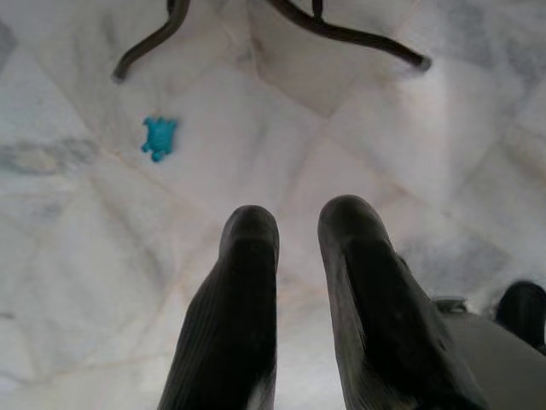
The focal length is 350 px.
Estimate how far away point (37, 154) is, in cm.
79.4
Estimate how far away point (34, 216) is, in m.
0.788
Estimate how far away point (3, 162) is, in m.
0.812
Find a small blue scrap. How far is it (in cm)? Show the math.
Position in the image: (162, 128)
Edge pixels: (152, 159), (162, 117)
Size in the image = √((162 - 152)² + (159 - 117)²) = 43 px
True size ≈ 9.1 cm
Depth = focal length × true size / size in the image = 350 × 9.1 / 43 = 74.1 cm
